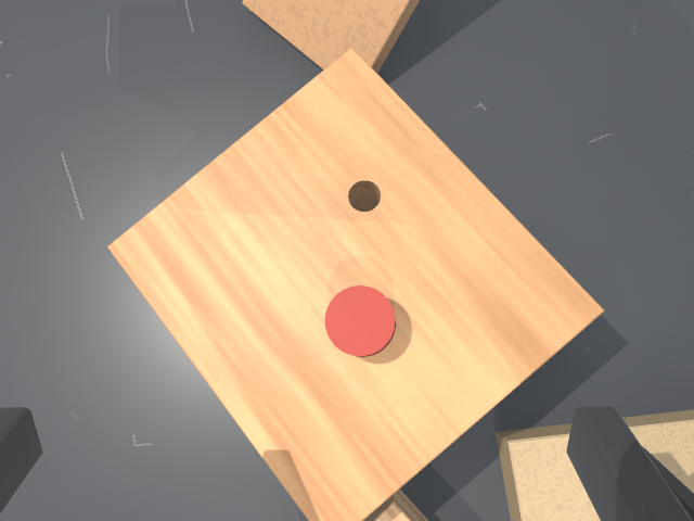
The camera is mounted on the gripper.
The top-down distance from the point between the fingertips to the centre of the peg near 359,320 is 1.1 inches.
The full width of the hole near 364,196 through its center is 0.5 inches.
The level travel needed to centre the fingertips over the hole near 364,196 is 3.0 inches.
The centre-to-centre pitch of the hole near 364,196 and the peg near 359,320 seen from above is 1.9 inches.
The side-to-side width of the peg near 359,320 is 0.9 inches.
